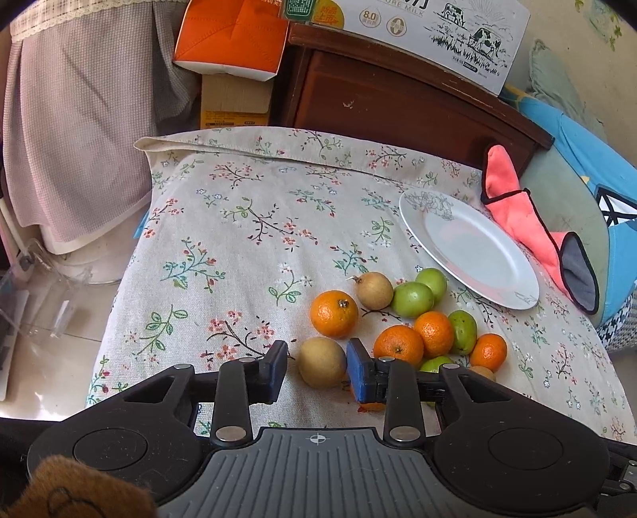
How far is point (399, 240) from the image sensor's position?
0.286 meters

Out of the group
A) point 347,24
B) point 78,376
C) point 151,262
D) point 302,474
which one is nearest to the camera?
point 302,474

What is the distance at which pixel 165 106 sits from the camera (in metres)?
0.385

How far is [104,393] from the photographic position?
12.7 cm

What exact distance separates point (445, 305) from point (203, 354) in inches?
7.67

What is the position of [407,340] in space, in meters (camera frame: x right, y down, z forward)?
(0.054, 0.040, 0.173)

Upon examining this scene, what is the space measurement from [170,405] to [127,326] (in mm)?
121

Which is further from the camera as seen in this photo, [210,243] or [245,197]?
[245,197]

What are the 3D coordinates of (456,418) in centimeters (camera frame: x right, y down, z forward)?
(3.6, 3.7, 6.5)

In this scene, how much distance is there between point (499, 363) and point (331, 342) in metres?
0.128

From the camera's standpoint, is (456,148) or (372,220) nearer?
(372,220)

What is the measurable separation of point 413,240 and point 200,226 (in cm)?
20.7

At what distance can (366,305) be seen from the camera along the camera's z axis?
21.1 cm

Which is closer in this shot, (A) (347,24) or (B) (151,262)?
(B) (151,262)

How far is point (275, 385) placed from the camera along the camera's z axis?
108 mm

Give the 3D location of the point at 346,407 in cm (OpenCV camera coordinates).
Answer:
(1.6, 7.7, 16.1)

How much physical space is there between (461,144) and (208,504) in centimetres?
51.4

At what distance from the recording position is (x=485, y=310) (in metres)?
0.249

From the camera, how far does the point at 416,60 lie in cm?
29.2

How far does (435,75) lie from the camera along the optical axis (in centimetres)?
30.9

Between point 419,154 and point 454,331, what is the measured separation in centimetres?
29.4

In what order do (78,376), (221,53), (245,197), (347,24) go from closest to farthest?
(245,197) → (347,24) → (221,53) → (78,376)

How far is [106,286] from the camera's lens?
1.668ft
